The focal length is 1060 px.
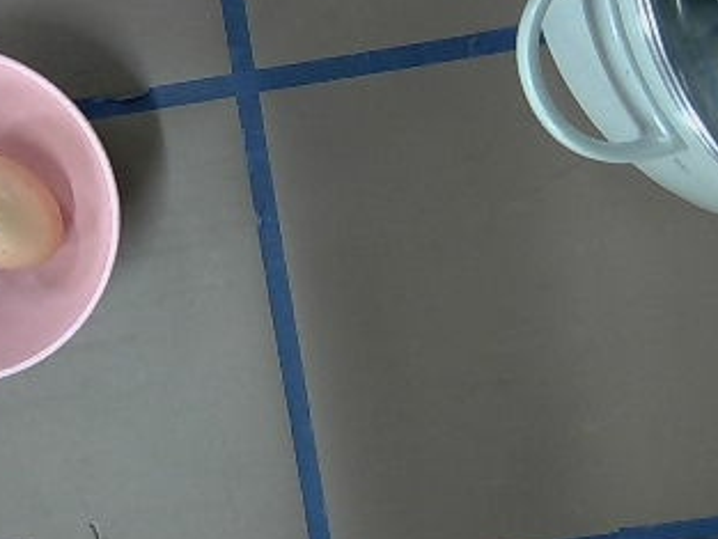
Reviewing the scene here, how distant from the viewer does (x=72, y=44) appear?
0.438m

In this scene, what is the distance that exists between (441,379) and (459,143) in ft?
0.350

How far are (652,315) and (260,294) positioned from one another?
0.174m

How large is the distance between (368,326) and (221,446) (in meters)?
0.086

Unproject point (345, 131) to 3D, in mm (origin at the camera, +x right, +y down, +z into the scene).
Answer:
(-6, -59, 456)

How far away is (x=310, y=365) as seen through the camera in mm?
480

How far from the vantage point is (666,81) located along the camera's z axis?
1.076ft

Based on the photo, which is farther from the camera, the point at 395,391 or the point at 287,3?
the point at 395,391

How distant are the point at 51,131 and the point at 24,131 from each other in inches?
0.62

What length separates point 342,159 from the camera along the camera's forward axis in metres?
0.458

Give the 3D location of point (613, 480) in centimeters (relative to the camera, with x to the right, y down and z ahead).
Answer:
(11.5, 9.5, 50.4)

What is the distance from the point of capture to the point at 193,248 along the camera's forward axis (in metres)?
0.463

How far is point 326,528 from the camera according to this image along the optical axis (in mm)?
499

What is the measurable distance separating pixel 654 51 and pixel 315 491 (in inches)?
10.31

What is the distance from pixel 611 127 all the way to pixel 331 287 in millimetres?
147

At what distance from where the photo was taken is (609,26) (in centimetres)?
34.0

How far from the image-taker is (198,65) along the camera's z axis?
44.4 centimetres

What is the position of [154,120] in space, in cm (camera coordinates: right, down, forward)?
(-8.8, -6.4, 44.9)

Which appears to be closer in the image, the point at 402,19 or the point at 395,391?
the point at 402,19

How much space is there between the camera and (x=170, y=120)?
449 millimetres
